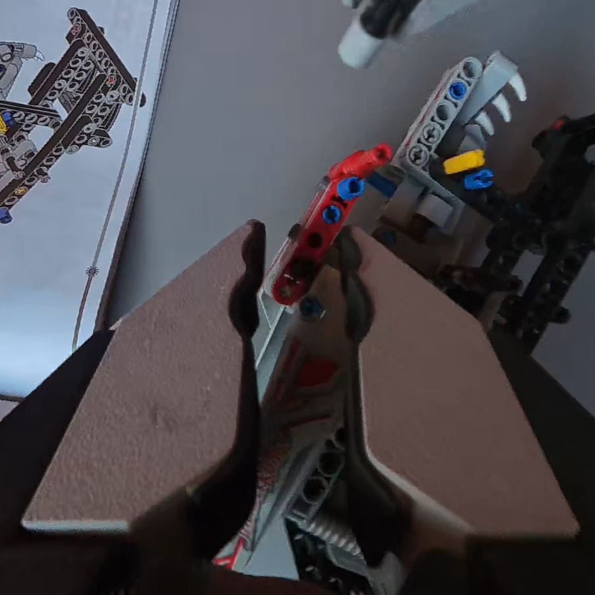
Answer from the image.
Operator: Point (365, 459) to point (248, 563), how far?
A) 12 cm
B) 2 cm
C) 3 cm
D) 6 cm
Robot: A
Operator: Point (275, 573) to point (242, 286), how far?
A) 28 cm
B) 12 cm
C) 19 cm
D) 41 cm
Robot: B
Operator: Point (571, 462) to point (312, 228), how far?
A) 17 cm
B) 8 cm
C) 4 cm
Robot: B
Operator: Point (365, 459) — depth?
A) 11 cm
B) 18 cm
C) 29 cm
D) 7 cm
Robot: D
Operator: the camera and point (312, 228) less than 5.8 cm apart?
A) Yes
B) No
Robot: B
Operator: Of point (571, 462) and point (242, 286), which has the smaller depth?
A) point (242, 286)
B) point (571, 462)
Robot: B
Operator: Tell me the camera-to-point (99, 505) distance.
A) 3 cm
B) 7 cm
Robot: B
